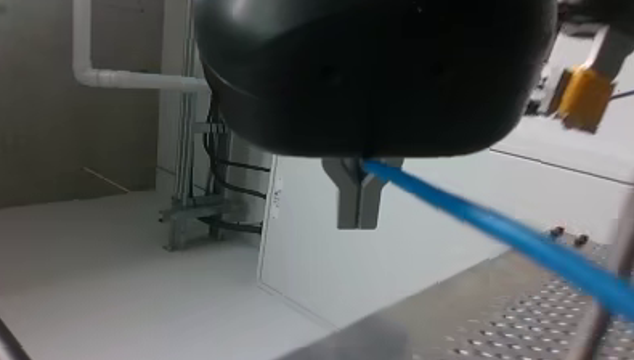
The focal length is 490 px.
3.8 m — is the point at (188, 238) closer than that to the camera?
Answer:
yep
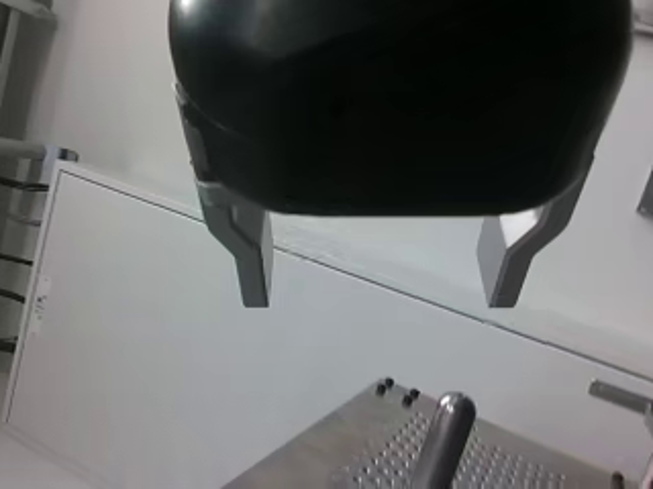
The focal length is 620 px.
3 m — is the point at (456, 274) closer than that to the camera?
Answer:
yep
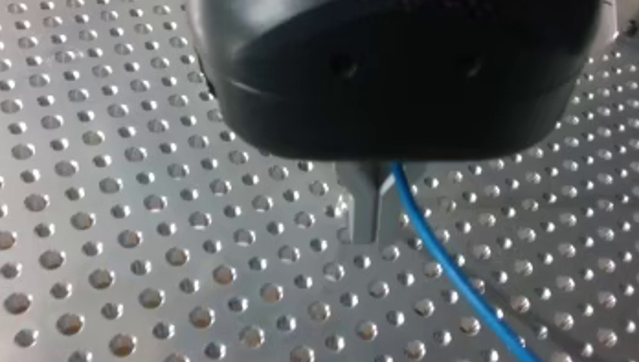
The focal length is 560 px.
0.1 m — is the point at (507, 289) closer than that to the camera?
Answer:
nope
